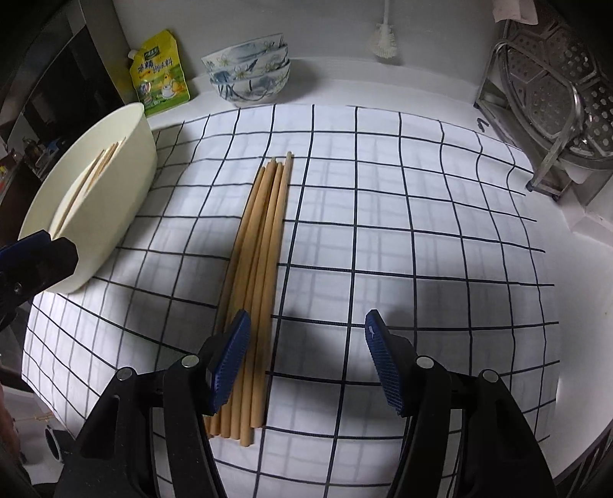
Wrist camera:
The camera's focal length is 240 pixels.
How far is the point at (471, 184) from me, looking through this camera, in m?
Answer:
0.194 m
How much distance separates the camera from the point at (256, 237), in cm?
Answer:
18.1 cm
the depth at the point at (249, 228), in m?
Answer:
0.184 m
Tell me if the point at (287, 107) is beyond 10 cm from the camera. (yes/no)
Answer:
yes
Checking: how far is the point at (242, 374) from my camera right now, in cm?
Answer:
13.9 cm
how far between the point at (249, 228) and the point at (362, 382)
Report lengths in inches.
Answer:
5.5 in
